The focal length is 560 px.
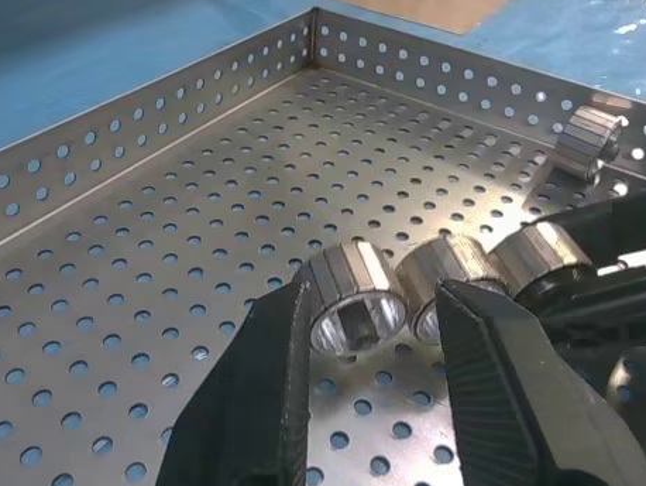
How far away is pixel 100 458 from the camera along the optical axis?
164 millimetres

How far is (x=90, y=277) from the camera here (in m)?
0.22

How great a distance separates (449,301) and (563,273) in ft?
0.36

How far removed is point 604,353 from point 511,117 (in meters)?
0.18

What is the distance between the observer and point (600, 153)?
29.2cm

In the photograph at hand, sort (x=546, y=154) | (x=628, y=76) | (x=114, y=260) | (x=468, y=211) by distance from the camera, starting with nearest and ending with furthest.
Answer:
(x=114, y=260) → (x=468, y=211) → (x=546, y=154) → (x=628, y=76)

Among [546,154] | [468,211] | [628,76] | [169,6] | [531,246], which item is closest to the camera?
[531,246]

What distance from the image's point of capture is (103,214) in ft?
0.83

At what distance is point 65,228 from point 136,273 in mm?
47

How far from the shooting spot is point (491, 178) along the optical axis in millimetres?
293

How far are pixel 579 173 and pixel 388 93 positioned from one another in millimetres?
129

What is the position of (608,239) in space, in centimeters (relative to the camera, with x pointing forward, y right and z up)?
(20.5, 10.6, 0.1)

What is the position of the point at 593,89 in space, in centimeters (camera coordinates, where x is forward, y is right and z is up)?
(29.8, 14.5, 8.2)

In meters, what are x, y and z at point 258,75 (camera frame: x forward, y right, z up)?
(0.341, -0.039, 0.103)

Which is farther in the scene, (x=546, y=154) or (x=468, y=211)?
(x=546, y=154)

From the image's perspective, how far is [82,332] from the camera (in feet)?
0.66

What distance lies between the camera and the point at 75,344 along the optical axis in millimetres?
196

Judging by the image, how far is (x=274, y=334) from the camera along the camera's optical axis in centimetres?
7.9

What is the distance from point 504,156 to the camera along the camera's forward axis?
0.31 metres

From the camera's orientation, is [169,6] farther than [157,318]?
Yes

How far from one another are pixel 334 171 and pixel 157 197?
9.0 centimetres

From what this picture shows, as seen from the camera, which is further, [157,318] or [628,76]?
[628,76]
